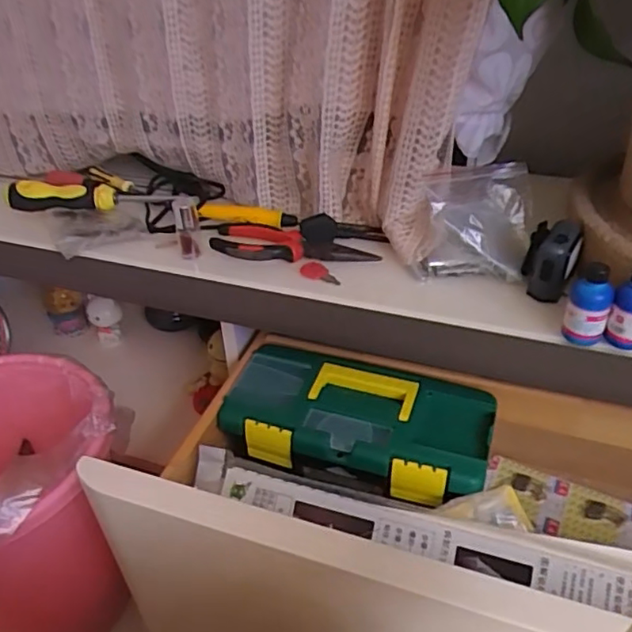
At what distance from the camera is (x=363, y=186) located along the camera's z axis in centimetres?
58.4

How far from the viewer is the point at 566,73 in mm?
567

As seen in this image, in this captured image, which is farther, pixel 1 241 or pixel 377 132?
pixel 1 241

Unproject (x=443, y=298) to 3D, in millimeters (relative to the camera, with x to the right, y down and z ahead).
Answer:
(110, -15, 511)

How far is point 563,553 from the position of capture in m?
0.454

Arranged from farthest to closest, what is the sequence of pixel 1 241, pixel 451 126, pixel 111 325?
pixel 111 325, pixel 1 241, pixel 451 126

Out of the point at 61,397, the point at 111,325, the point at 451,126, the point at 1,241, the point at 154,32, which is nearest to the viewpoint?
the point at 451,126

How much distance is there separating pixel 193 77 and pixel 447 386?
0.386m

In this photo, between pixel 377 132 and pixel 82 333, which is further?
pixel 82 333

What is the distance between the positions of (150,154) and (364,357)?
31.7 cm

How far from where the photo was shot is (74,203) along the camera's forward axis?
0.599 meters

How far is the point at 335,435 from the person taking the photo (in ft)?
1.733

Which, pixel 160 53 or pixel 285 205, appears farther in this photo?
pixel 285 205

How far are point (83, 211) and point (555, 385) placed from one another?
477 mm

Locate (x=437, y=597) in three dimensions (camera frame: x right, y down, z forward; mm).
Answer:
(73, 169, 354)

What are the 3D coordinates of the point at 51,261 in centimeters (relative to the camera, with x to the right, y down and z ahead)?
(-26.4, -5.4, 58.9)

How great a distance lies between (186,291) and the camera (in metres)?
0.552

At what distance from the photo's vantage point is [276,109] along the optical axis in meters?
0.550

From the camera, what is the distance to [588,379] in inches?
18.07

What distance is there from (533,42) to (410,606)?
1.396 ft

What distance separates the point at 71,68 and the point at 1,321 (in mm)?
385

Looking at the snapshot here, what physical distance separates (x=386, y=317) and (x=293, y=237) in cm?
13.0

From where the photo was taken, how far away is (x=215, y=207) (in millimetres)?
593
